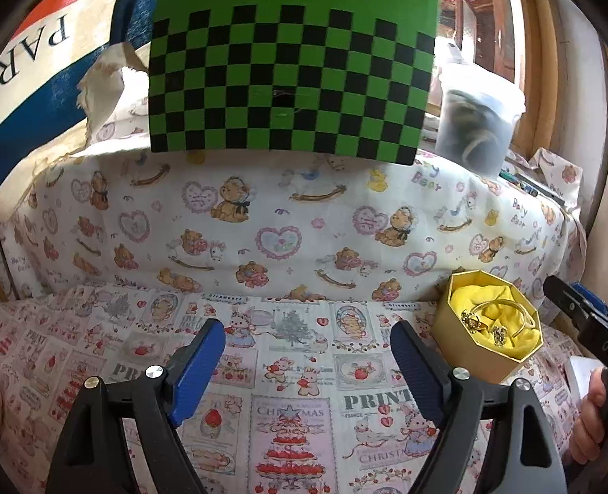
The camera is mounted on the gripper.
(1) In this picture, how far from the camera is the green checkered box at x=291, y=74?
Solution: 109 mm.
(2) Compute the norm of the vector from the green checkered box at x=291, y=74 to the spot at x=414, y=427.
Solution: 234 mm.
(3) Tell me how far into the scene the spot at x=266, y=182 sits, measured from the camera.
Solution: 166 mm.
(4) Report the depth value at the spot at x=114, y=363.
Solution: 131 mm.
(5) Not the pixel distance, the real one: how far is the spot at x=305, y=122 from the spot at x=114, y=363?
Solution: 219 mm.
